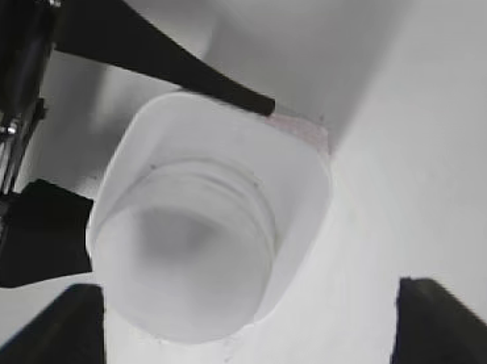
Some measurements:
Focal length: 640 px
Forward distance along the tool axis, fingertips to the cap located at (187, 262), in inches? 0.4 in
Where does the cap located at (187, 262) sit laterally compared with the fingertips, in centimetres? 1.2 cm left
